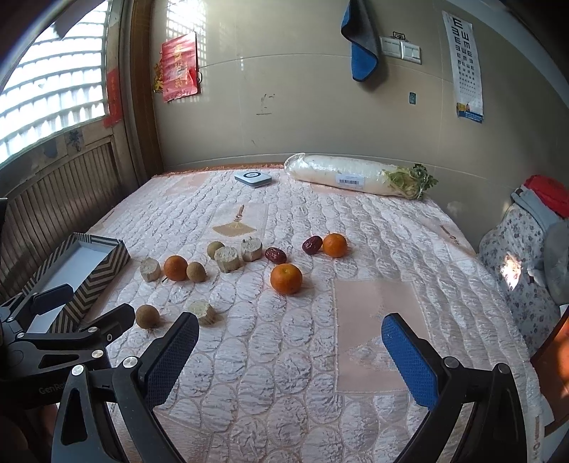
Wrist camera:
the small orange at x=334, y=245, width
3.2 centimetres
